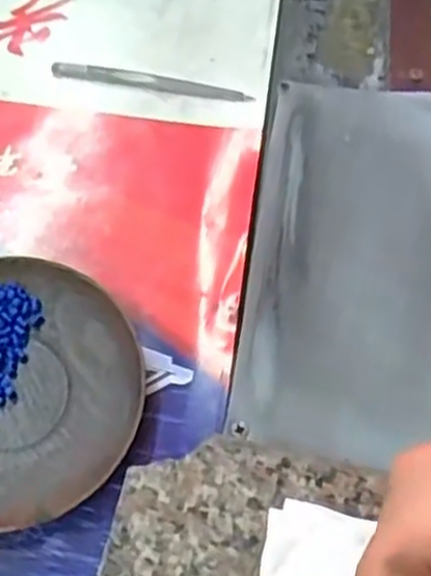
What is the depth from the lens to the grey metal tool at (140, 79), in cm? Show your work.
Opposite edges: (51, 68), (254, 97)
Actual span across the view ≈ 10.9 cm
Apparent span = √((254 - 51)² + (97 - 68)²) = 205 px
Focal length ≈ 760 px
Depth = focal length × actual span / apparent span = 760 × 10.9 / 205 = 40.4 cm
